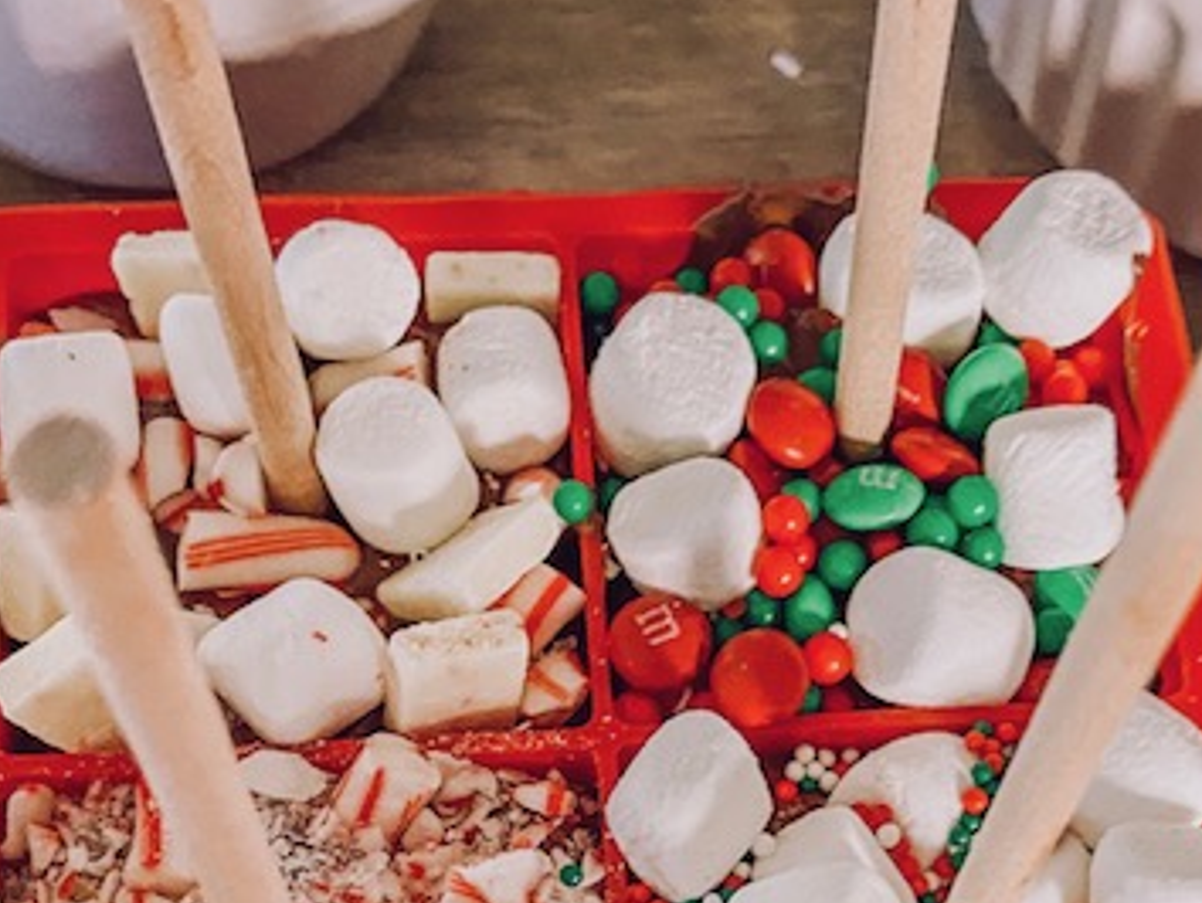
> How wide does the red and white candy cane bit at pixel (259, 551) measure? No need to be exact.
7 millimeters.
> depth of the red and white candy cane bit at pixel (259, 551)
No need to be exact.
326 millimeters.
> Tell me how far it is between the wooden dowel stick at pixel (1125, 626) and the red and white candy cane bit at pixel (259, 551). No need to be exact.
104 millimeters.
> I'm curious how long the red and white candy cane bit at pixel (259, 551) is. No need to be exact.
17 millimeters.
